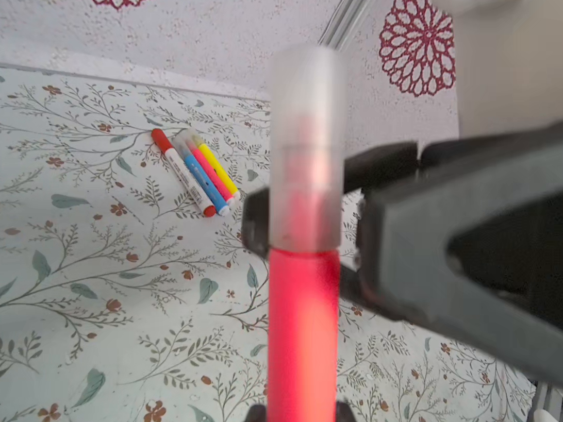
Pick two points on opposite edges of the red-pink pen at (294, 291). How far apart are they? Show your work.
Real size ≈ 1.4 cm
Opposite edges: (270, 291), (338, 292)
Apparent size = sqrt((338 - 270)^2 + (292 - 291)^2) = 68 px
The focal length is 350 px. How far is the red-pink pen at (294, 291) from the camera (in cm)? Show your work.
Distance = focal length * real size / apparent size = 350 * 1.4 / 68 = 7.2 cm
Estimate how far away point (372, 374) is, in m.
0.413
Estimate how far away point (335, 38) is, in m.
0.770
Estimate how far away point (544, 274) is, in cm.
8.9
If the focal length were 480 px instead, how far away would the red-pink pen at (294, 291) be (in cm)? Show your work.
Distance = focal length * real size / apparent size = 480 * 1.4 / 68 = 9.9 cm
